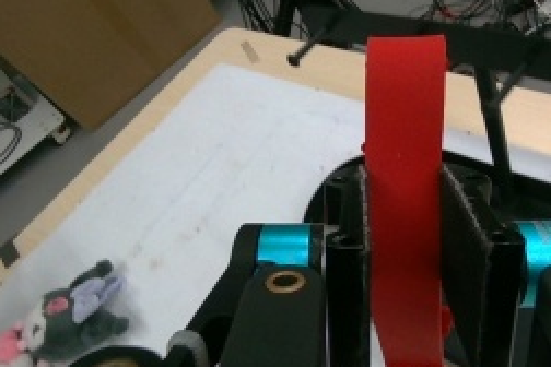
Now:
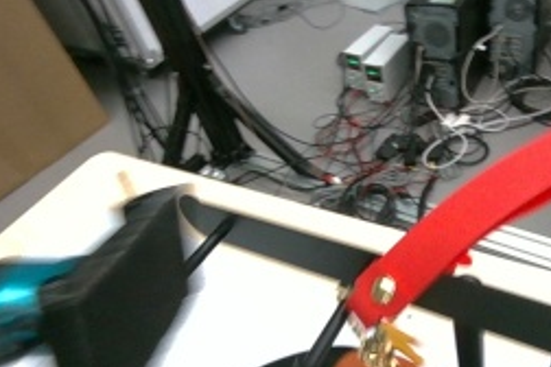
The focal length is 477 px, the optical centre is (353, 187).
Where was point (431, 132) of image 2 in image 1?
[526, 20]
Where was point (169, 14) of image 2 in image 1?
out of view
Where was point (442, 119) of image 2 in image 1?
[539, 5]
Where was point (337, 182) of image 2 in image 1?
hidden
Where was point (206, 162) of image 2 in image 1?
hidden
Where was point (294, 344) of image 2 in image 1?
hidden
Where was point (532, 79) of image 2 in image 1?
out of view
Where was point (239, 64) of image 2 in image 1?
out of view
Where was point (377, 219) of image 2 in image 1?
hidden
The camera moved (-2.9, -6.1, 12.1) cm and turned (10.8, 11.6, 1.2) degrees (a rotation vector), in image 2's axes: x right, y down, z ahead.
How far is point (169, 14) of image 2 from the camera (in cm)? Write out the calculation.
In image 1: out of view, so can't triangulate
Estimated depth ≈ 114.7 cm
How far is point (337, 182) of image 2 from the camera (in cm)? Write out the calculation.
In image 1: hidden, so can't triangulate
Estimated depth ≈ 136.2 cm
